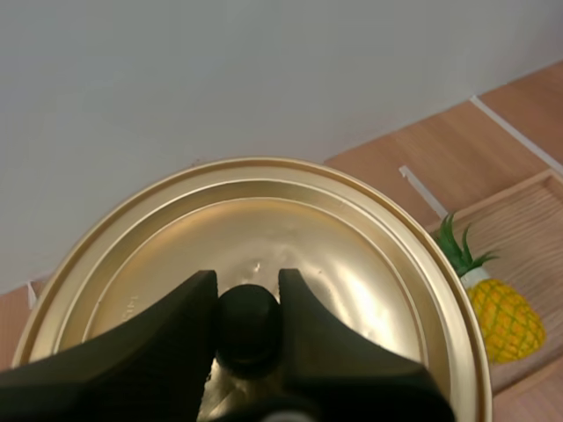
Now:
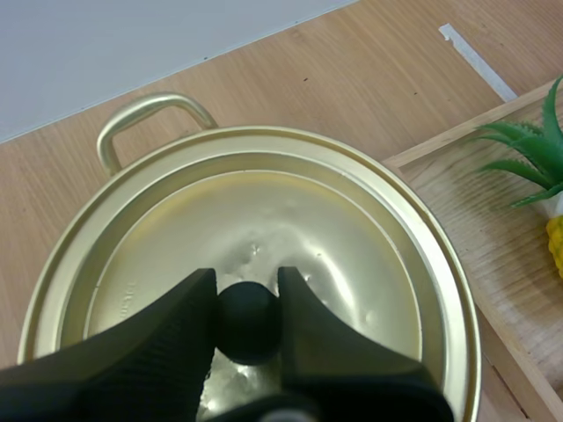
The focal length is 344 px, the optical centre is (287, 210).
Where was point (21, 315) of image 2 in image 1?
hidden
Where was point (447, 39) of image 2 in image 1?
[404, 176]
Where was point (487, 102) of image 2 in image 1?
[430, 219]
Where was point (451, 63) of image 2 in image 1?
[406, 193]
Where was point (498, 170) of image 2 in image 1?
hidden
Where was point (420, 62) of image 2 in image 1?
[385, 193]
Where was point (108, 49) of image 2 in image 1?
hidden
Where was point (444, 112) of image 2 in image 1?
hidden
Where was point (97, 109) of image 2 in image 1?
hidden
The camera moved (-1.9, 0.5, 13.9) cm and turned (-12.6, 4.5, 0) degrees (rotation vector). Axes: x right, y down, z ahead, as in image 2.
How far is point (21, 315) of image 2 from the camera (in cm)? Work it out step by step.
Match in image 1: hidden, so can't triangulate
Depth ≈ 20.0 cm
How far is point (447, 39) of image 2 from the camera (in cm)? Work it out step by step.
Match in image 1: (404, 176)
Lens distortion: small
Corrected for the turn = (404, 176) rotated by (12.6, -4.5, 0) degrees = (379, 98)
Shift in x = 379 - 447 = -68 px
Pixels from centre = 379 - 287 = 92 px
Depth = (focal length · move right - pixels from centre · move ahead) / shift = (344 · (-1.9) - 92 · 13.9) / (-68) = (-653.6 - 1278.8) / (-68) = -1932.4 / (-68) = 28.4 cm
